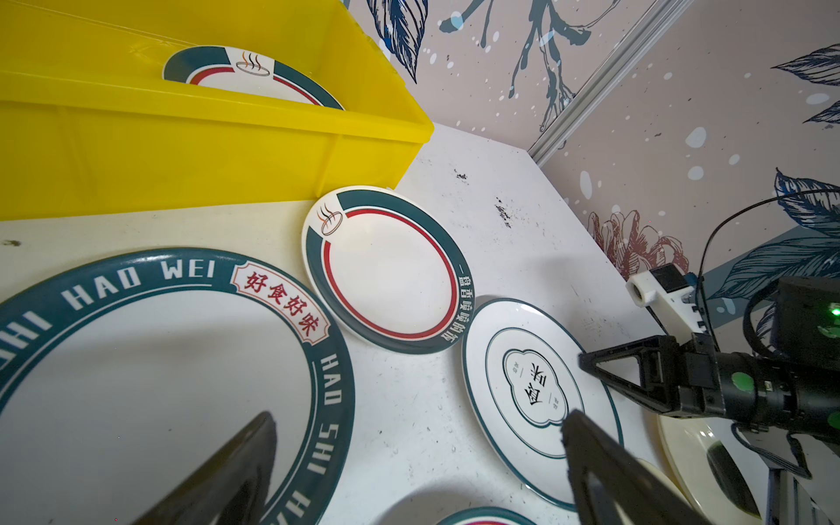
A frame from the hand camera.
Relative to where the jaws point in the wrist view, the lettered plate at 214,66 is 4.5 in up.
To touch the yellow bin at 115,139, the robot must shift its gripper 6.5 in left, 2.7 in up and 4.5 in forward.
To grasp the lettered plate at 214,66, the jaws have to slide left.
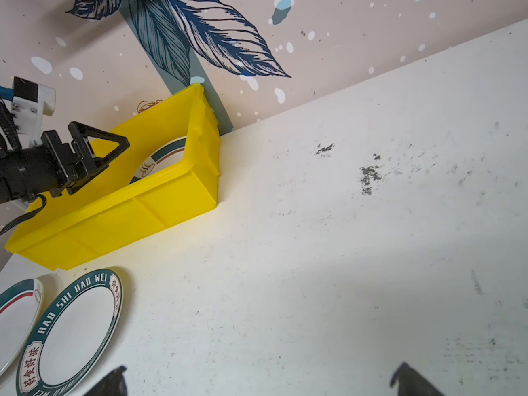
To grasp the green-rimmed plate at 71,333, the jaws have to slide left.
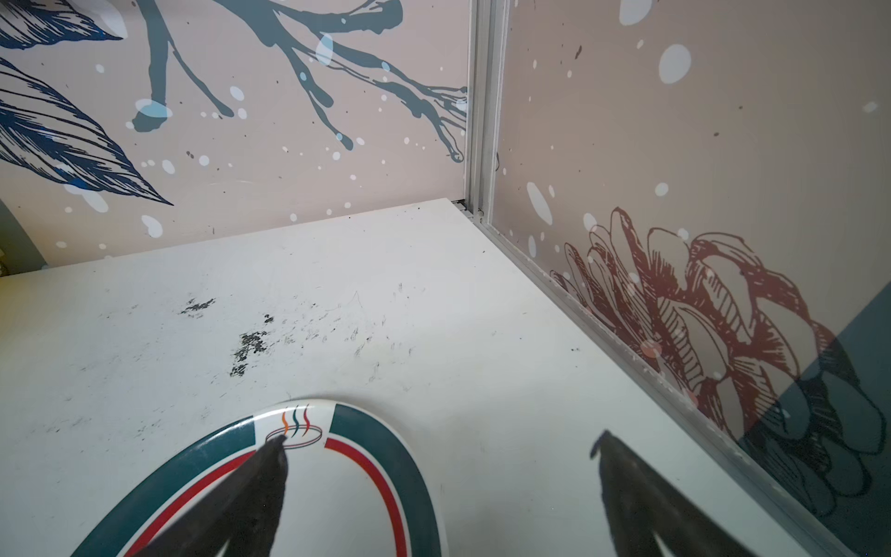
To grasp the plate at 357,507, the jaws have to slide left.
